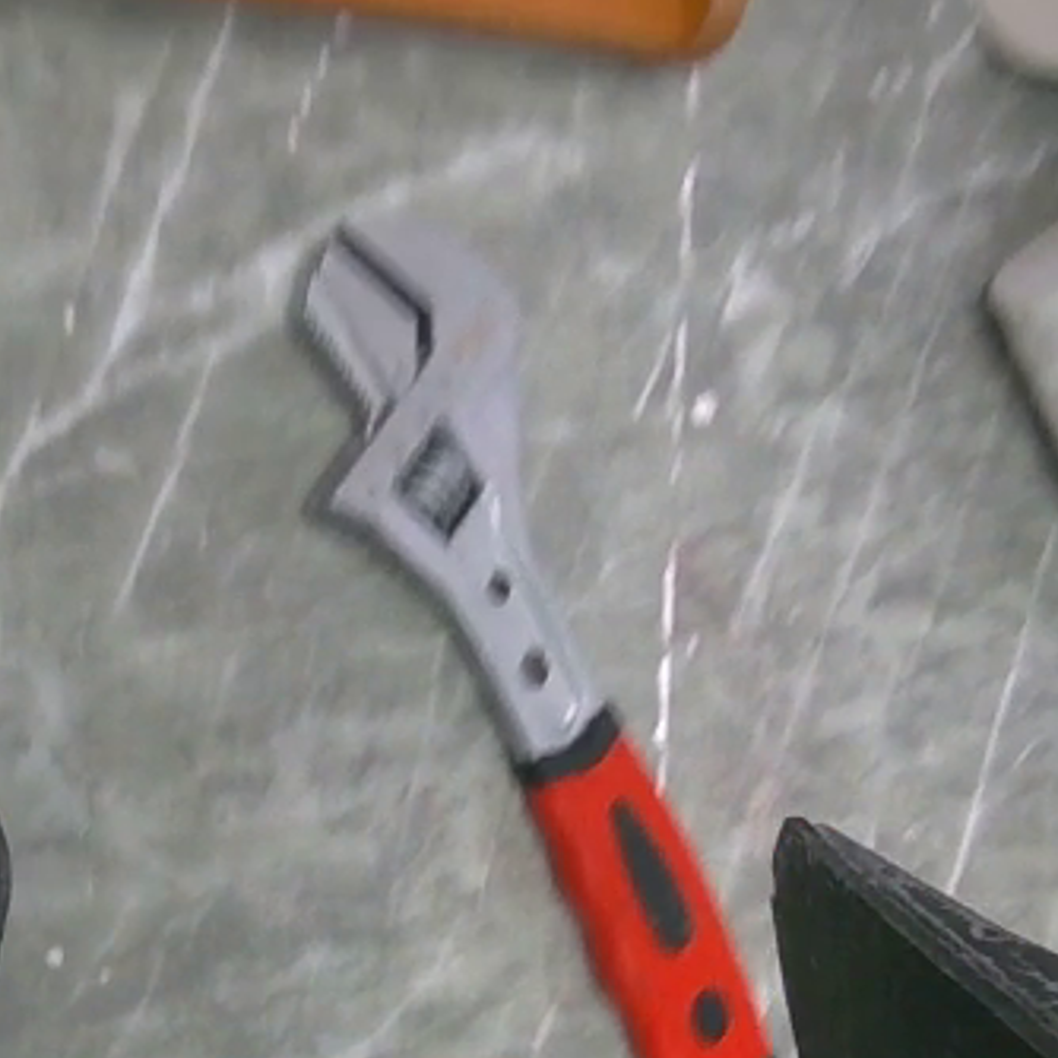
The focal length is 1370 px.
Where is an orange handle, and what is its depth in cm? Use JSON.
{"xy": [644, 910], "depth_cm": 32.2}
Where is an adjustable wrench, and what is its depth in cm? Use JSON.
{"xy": [410, 312], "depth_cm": 29.4}
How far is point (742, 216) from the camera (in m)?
0.364
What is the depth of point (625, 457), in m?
0.343
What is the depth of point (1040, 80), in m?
0.429
